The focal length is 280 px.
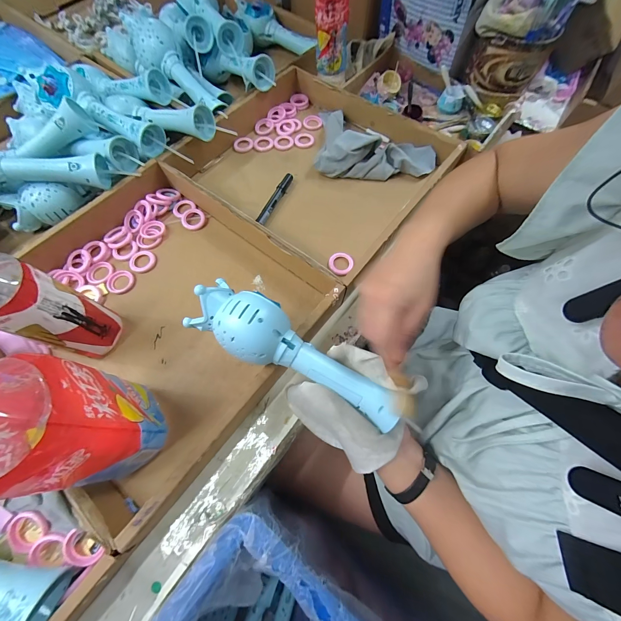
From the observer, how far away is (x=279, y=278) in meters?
0.42

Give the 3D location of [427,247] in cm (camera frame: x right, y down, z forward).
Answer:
(11.5, -6.2, 27.5)

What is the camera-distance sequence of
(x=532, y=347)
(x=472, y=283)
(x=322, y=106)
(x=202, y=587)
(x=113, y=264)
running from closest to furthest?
(x=532, y=347)
(x=202, y=587)
(x=113, y=264)
(x=322, y=106)
(x=472, y=283)

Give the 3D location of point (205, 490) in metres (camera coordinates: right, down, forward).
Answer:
(-0.116, 0.198, 0.308)

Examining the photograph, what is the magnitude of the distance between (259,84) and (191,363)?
508 mm

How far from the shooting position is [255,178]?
0.49 metres

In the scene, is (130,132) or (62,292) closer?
(62,292)

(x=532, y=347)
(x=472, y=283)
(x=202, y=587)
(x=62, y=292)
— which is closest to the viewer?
(x=532, y=347)

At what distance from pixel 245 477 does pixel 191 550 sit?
8.3 cm

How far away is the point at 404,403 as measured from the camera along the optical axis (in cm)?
26.5

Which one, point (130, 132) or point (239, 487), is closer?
point (239, 487)

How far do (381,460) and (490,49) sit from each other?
0.70 metres

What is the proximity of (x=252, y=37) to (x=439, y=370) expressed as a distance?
2.581 feet

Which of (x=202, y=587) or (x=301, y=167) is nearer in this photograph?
(x=202, y=587)

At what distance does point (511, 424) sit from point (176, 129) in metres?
0.60

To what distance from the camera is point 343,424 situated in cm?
27.7

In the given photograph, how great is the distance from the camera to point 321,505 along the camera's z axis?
45.2 cm

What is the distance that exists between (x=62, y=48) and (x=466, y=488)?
1.03 m

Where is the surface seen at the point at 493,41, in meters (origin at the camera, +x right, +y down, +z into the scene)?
(0.320, -0.471, 0.490)

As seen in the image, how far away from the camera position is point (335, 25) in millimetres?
483

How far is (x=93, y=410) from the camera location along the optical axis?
22.1 centimetres

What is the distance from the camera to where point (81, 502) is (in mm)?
265

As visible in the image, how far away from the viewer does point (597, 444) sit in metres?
0.19
